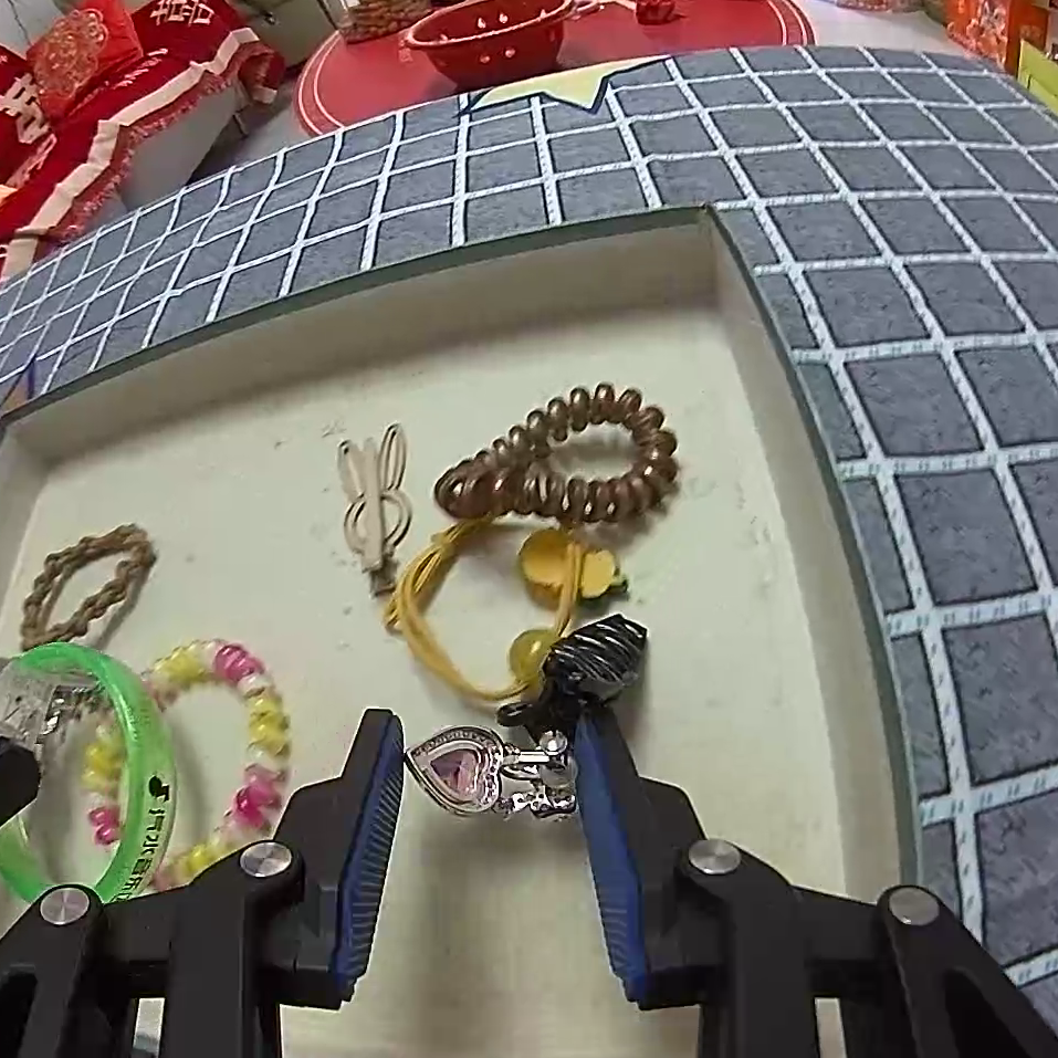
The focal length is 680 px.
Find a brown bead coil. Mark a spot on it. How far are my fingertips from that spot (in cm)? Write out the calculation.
Where the fingertips would meet: pixel (490, 748), depth: about 12.9 cm
Brown bead coil: pixel (512, 477), depth: about 16.4 cm
Ahead = object depth - fingertip depth = 16.4 - 12.9 = 3.5 cm
Right of the fingertips: about 0.6 cm
Down from the fingertips: about -5.7 cm
Total distance = sqrt(ahead^2 + right^2 + down^2) = sqrt(3.5^2 + 0.6^2 + (-5.7)^2) = 6.7 cm
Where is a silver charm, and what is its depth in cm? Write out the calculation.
Position in the image: (469, 771)
Edges: (491, 812), (492, 732)
Size in the image = sqrt((492 - 491)^2 + (812 - 732)^2) = 80 px
Real size: about 1.6 cm
Distance = focal length * real size / size in the image = 680 * 1.6 / 80 = 13.6 cm
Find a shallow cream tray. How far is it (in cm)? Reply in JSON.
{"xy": [488, 1001], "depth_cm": 12.2}
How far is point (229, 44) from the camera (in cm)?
147.8
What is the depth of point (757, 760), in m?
0.132
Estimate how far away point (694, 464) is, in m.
0.170
